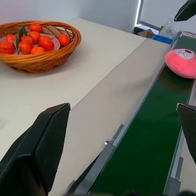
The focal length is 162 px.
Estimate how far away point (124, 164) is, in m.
0.218
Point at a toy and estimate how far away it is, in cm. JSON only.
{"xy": [185, 63], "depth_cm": 35.7}
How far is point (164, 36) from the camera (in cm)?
86.5
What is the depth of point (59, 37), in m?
0.487
